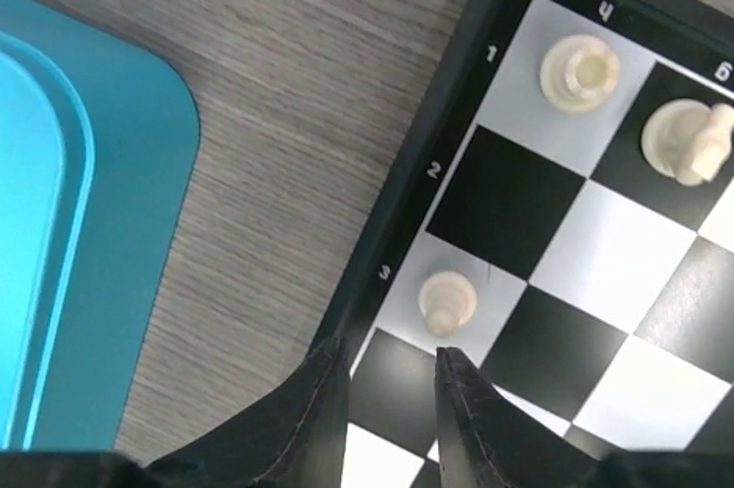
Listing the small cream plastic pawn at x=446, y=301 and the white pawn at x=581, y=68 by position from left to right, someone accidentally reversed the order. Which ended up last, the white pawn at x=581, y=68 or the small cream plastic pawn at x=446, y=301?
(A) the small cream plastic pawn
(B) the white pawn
A
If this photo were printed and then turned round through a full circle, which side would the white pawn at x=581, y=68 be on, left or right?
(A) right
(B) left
A
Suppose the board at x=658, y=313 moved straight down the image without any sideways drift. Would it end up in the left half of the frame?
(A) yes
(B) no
B
